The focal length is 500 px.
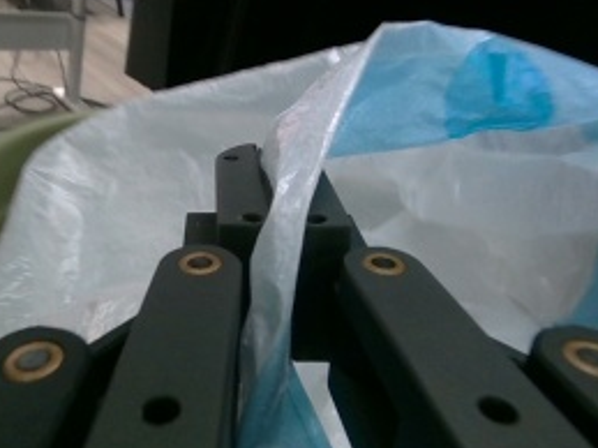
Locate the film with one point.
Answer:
[437, 158]

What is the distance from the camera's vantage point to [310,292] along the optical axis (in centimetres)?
8.7

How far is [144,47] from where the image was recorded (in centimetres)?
196.5

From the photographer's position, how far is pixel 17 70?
2121 mm

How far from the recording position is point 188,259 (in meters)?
0.077

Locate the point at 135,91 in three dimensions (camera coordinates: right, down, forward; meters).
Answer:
(-0.797, -0.646, 2.333)

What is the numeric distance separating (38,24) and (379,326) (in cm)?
207.1

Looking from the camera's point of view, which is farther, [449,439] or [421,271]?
[421,271]

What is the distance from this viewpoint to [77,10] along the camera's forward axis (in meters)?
1.786

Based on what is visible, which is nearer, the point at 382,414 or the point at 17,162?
the point at 382,414

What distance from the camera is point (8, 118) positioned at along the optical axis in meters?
1.788

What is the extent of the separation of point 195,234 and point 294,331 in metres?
0.026

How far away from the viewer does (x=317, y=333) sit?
8.9 cm

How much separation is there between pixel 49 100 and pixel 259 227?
7.363ft

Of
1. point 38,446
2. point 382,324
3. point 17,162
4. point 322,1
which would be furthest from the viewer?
point 322,1

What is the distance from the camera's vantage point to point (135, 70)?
6.868 feet

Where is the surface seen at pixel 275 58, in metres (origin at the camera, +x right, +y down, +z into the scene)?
(-0.079, -0.551, 1.654)

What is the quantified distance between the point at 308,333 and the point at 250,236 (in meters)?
0.020
